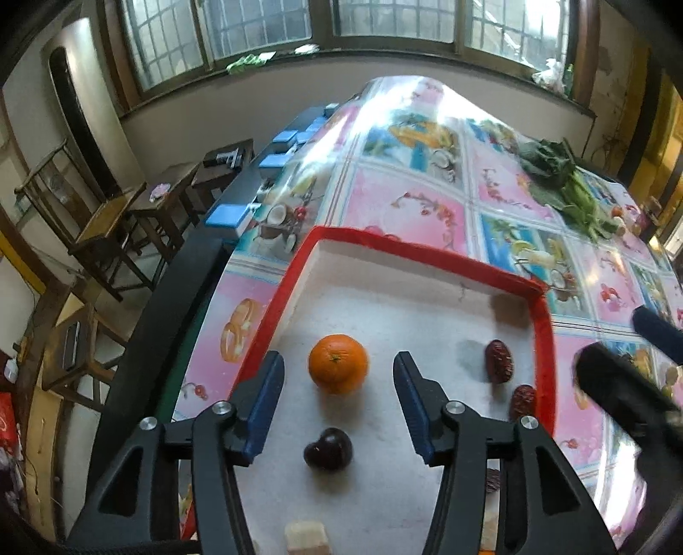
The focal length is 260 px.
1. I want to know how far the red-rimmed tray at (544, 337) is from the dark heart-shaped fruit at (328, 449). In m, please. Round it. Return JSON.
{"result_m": 0.18}
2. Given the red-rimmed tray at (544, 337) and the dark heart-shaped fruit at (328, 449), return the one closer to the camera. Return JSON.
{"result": "dark heart-shaped fruit"}
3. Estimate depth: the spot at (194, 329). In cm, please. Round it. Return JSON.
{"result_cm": 21}
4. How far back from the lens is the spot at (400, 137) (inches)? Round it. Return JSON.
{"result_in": 11}
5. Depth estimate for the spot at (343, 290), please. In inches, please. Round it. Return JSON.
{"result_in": 8}
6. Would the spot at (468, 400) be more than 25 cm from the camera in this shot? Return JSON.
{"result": false}
